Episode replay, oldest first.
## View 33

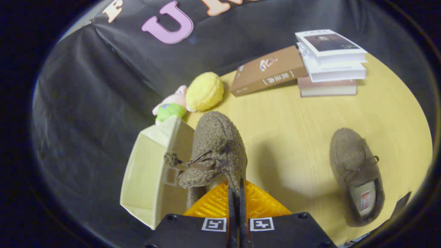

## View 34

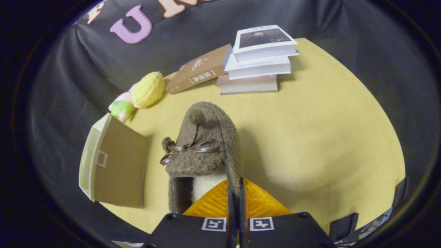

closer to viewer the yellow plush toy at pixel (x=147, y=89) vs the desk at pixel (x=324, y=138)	desk
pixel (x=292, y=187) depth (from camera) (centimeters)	20
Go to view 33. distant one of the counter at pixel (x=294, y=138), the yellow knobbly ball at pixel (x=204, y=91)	yellow knobbly ball
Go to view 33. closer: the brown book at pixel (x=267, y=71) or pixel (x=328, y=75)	pixel (x=328, y=75)
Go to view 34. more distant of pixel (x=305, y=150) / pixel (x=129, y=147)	pixel (x=129, y=147)
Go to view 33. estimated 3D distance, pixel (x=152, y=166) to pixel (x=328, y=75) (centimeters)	58
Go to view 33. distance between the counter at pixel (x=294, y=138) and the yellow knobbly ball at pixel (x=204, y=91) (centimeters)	33
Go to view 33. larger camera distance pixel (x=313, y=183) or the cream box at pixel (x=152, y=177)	cream box at pixel (x=152, y=177)
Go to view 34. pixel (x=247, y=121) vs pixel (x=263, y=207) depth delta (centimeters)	23
